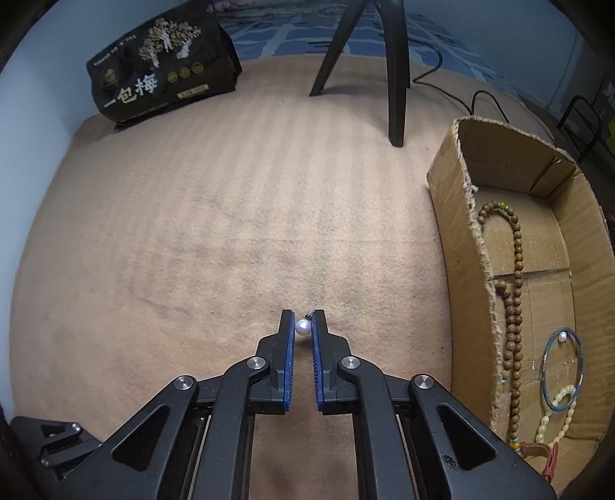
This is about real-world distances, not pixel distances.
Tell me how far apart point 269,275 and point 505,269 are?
168 mm

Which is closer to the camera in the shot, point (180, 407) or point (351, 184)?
point (180, 407)

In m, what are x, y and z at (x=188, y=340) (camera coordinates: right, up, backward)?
(-0.076, -0.056, -0.138)

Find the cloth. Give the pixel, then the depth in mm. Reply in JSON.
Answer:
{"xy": [191, 230], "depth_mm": 170}

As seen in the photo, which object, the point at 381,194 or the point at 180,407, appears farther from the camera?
the point at 381,194

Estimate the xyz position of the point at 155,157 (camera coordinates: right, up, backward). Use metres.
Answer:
(-0.170, 0.114, -0.218)

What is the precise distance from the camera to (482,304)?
7.5 cm

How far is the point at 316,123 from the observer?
0.204 m

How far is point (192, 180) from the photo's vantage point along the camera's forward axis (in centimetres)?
19.2

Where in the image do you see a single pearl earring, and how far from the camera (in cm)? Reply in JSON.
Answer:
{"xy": [302, 329], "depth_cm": 12.4}

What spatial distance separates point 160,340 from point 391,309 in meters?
0.157

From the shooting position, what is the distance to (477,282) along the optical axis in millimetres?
81

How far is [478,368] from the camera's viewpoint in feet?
0.241

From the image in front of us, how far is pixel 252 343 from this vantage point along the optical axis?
13.4 cm

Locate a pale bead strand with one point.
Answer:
(554, 415)

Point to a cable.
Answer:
[453,97]

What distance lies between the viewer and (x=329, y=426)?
110 millimetres

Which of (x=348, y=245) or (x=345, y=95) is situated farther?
(x=345, y=95)

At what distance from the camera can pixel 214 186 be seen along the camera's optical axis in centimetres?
18.5

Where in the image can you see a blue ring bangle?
[561, 370]

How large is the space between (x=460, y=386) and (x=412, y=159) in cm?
17.7

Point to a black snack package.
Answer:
(161, 73)

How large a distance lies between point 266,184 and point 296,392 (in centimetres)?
14.9
